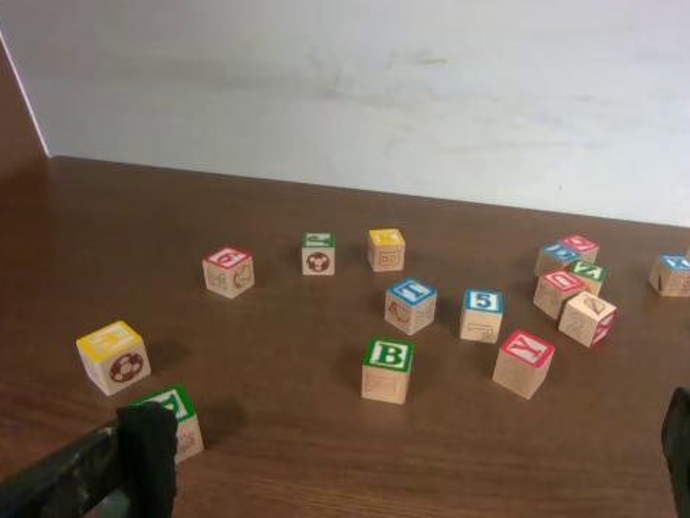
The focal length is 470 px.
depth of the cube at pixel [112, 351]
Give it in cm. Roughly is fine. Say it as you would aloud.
Thirty centimetres
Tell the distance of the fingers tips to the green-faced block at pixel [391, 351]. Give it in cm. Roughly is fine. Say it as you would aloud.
Twenty-three centimetres
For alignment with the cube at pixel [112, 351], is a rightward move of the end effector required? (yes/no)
No
